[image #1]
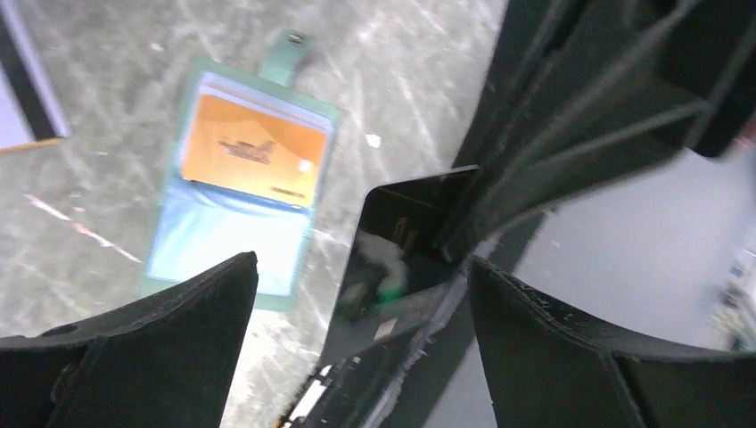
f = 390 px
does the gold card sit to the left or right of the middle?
Left.
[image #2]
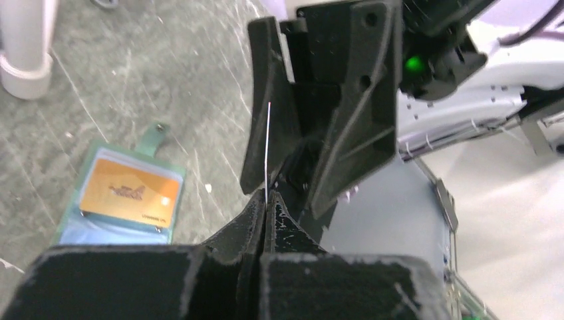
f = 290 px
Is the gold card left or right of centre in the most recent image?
Left.
